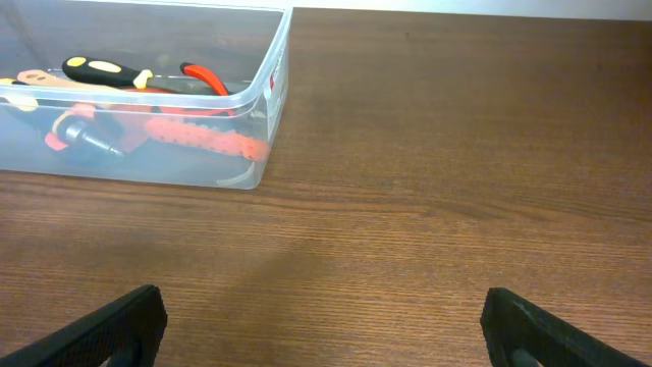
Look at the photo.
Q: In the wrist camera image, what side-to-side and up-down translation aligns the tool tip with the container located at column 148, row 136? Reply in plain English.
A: The offset is 4.9 inches left and 0.2 inches up.
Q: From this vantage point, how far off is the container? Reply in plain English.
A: The camera is 9.2 inches from the container.
